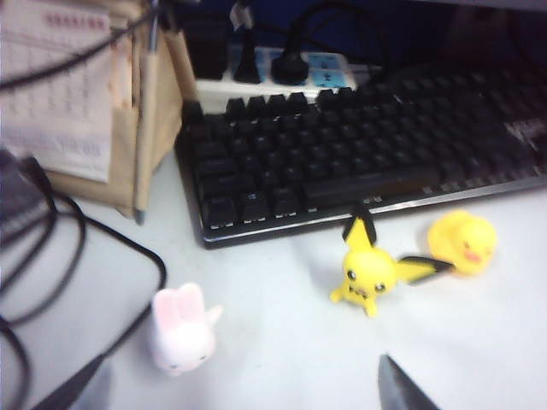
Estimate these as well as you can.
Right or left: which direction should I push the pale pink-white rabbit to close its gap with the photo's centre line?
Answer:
Right
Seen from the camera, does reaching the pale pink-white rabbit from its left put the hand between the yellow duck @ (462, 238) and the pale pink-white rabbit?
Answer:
No
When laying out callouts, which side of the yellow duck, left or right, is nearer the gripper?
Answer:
Left
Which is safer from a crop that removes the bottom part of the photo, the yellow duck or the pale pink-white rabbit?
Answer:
The yellow duck
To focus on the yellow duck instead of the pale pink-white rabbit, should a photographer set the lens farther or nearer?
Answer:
Farther
